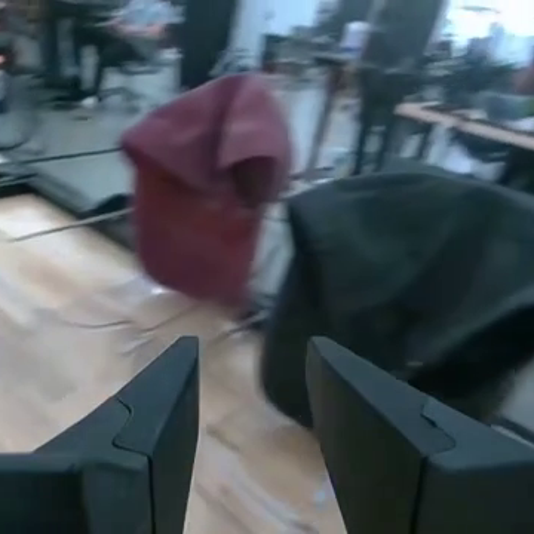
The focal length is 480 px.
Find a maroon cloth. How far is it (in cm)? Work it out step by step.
Position in the image: (208, 149)
Edge pixels: (198, 87), (229, 305)
Size in the image = √((229 - 198)² + (305 - 87)²) = 220 px
Actual size ≈ 21.9 cm
Depth = focal length × actual size / size in the image = 480 × 21.9 / 220 = 47.8 cm
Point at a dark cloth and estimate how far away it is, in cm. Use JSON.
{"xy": [429, 275], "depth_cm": 33.9}
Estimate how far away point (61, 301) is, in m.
0.487
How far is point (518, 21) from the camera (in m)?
2.729
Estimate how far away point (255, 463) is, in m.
0.347
